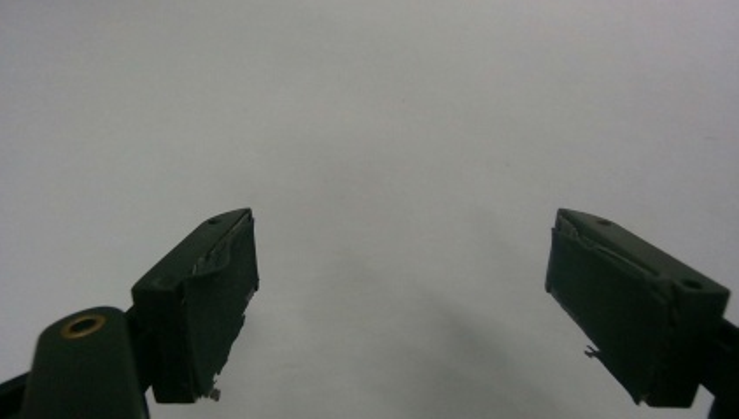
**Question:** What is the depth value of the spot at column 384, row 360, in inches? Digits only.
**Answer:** 4.6

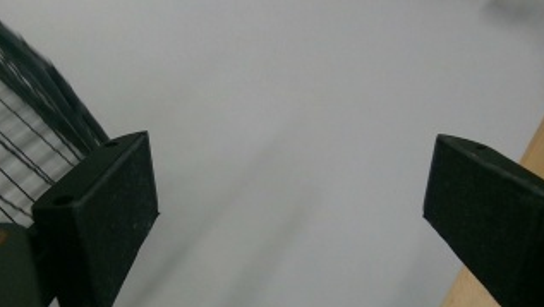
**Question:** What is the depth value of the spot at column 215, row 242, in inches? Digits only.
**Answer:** 7.3

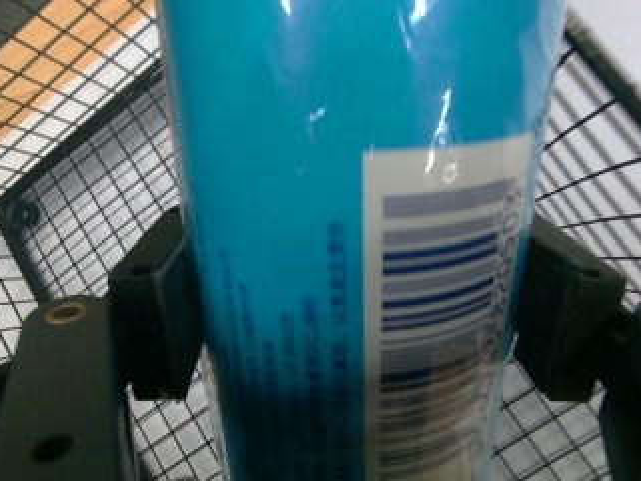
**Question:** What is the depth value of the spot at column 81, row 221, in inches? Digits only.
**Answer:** 8.3

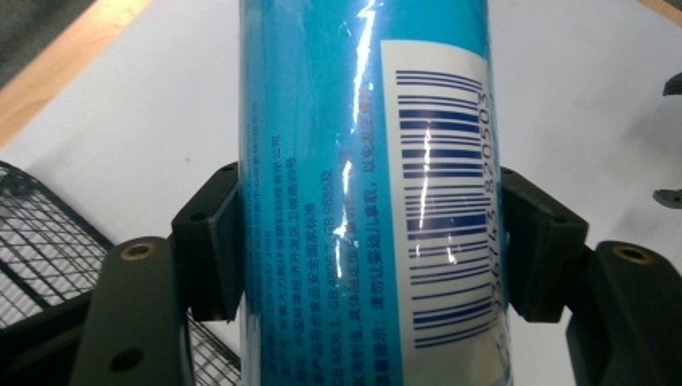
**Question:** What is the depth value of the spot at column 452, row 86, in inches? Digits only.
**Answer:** 2.9

